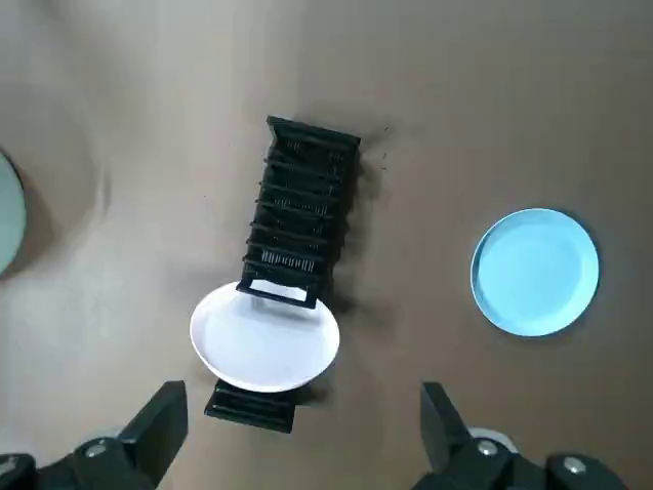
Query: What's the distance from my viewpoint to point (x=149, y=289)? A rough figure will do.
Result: 59 centimetres
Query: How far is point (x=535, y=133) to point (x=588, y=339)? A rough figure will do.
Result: 32 centimetres
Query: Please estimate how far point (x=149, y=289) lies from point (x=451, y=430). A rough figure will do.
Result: 56 centimetres
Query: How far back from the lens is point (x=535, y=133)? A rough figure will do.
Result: 56 centimetres
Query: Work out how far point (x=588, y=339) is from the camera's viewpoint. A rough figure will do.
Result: 59 centimetres
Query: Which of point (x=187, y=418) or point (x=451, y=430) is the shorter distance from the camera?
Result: point (x=451, y=430)
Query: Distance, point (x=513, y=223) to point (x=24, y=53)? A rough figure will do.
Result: 73 centimetres
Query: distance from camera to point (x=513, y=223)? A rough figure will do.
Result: 57 centimetres
